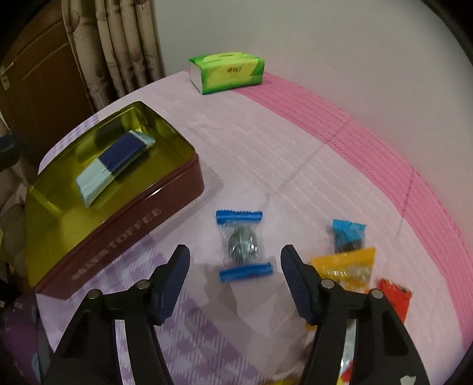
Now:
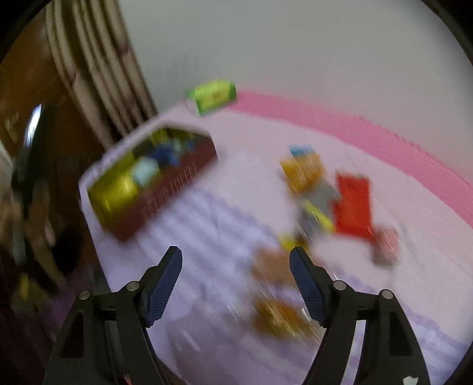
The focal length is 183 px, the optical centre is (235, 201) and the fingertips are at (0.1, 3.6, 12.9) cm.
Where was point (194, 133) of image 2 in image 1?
[176, 128]
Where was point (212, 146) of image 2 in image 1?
[196, 166]
